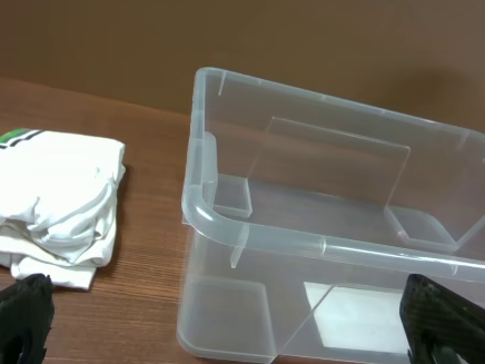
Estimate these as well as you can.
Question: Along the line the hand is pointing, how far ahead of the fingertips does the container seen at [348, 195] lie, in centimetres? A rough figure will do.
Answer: Approx. 36 cm

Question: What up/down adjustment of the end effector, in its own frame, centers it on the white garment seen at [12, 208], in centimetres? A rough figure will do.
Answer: 8 cm down

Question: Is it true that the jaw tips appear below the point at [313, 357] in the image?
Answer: No

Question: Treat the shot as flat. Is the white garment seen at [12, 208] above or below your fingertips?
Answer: Above

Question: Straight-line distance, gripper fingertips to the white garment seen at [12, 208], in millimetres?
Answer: Approx. 246 mm

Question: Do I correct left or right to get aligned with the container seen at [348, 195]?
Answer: Right

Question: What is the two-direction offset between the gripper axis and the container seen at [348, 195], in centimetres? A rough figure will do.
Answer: 17 cm right, 19 cm down

